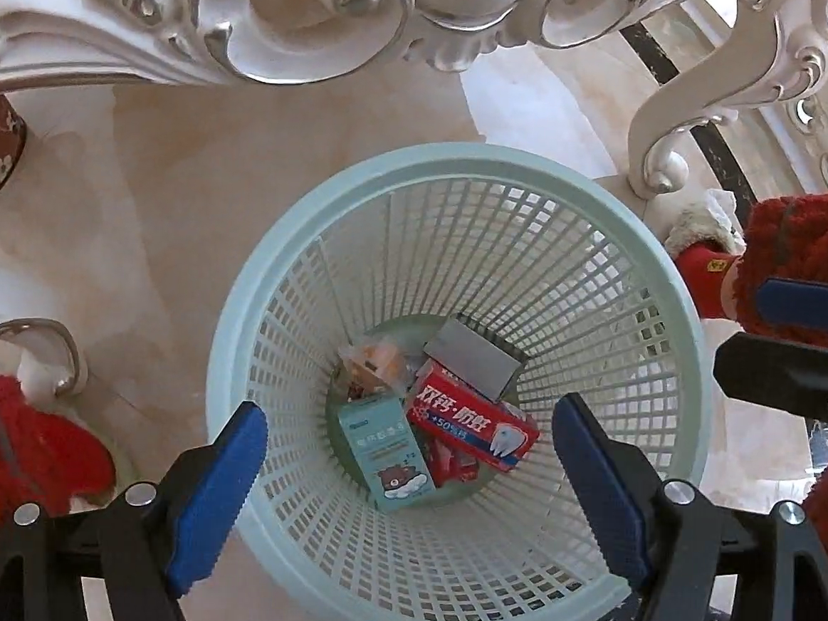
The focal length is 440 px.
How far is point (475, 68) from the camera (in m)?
0.542
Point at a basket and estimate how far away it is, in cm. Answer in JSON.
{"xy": [295, 333], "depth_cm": 23.5}
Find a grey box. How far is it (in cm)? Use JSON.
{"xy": [477, 358], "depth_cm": 36.0}
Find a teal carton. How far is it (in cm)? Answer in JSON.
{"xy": [384, 461], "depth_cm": 31.4}
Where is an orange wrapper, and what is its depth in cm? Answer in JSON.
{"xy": [374, 365], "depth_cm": 33.6}
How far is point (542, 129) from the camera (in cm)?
52.7
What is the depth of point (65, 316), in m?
0.372
